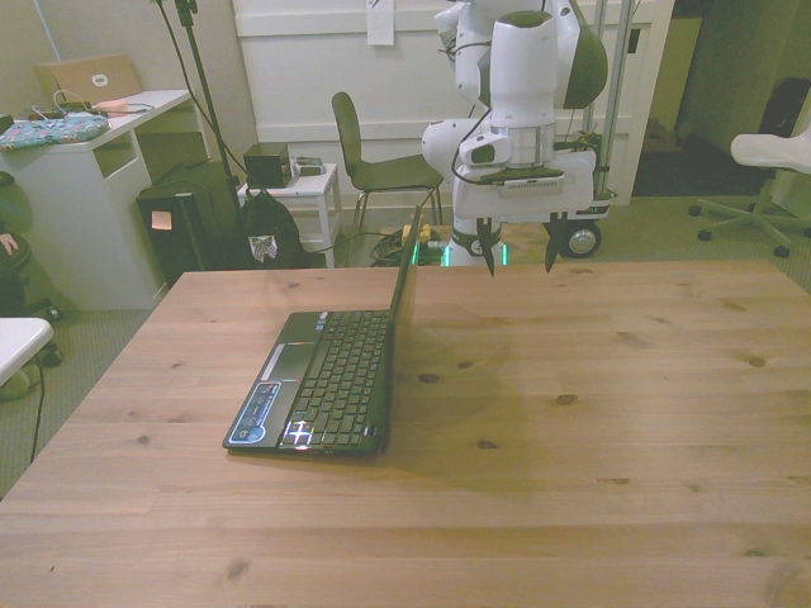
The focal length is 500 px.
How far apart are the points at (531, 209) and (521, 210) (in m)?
0.014
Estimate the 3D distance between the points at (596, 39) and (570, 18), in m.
0.075
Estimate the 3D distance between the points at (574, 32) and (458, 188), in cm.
27.5
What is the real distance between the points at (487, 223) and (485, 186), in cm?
5.6
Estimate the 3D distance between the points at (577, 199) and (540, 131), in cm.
12.1
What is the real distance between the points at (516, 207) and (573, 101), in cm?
16.9
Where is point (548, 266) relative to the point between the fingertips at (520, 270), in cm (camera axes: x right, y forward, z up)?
3.9, -1.6, 0.5
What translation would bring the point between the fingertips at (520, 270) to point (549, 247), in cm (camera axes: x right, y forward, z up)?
3.7, -3.1, 3.2
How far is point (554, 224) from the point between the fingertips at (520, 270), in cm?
8.8
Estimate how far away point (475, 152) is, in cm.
66.1
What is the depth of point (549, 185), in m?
0.694
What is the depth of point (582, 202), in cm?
70.4
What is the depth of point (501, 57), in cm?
61.3
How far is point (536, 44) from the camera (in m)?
0.591
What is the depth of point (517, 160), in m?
0.656
